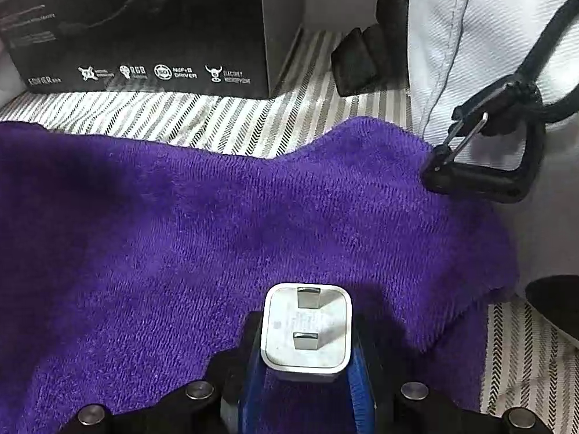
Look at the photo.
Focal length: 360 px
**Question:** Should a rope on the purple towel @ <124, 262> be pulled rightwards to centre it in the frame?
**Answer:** yes

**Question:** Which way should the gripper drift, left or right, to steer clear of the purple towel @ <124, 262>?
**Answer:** right

